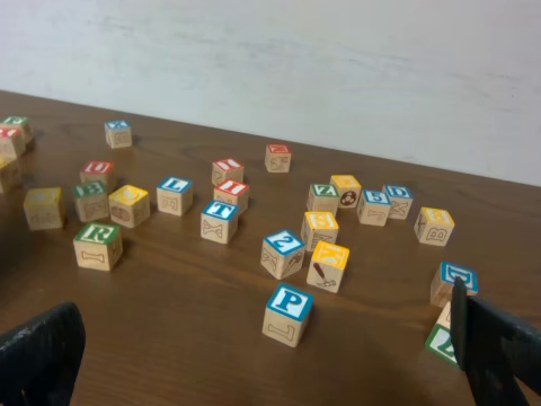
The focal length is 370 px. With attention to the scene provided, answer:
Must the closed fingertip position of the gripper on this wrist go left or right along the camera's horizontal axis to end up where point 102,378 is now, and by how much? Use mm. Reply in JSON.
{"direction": "left", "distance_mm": 112}

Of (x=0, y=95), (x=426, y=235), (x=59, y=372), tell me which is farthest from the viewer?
(x=0, y=95)

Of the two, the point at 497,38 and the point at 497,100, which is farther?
the point at 497,100

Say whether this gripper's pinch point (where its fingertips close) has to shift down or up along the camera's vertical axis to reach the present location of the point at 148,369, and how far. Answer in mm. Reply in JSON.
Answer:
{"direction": "down", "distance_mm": 82}

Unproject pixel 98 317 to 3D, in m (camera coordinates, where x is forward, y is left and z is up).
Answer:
(0.284, 0.135, -0.090)

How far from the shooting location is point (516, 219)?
49.0 cm

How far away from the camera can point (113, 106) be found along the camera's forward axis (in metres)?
0.654

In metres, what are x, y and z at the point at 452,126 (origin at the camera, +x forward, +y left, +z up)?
(0.565, -0.281, 0.117)

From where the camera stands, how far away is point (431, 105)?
55.5 centimetres

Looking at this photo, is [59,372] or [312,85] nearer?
[59,372]

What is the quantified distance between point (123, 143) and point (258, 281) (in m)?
0.323

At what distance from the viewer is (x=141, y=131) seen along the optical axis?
1.934ft

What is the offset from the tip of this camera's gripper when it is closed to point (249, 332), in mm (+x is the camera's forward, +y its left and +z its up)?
(195, 15, -68)

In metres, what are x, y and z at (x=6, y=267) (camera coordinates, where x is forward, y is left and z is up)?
(0.314, 0.231, -0.057)

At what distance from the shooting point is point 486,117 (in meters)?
0.549

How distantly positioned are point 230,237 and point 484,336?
1.011ft

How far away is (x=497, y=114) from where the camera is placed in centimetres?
54.5

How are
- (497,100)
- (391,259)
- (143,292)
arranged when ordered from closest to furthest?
1. (143,292)
2. (391,259)
3. (497,100)

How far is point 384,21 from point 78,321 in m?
0.548

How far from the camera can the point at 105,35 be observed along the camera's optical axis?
0.593 metres

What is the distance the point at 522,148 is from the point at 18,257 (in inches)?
26.51

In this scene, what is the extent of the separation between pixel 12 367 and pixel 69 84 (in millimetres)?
705

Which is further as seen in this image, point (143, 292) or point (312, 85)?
point (312, 85)

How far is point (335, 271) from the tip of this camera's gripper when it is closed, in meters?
0.240

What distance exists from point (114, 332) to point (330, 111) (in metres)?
0.452

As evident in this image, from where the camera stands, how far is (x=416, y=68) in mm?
532

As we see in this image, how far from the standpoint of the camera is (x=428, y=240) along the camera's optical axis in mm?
417
